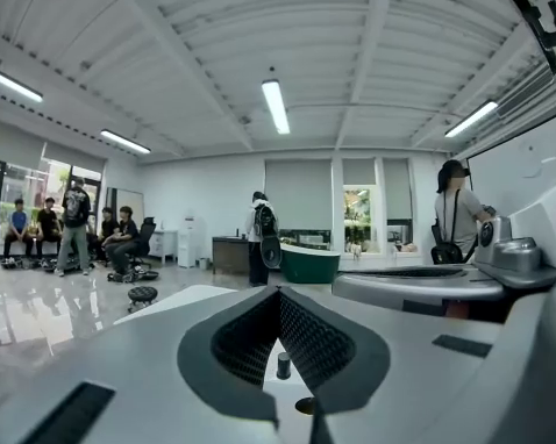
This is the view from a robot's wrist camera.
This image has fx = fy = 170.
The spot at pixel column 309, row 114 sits 2.63 m from the camera.
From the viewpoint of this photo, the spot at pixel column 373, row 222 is 3.65 m away.
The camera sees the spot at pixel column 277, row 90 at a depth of 1.65 m.
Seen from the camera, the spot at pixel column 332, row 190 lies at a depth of 3.78 m.
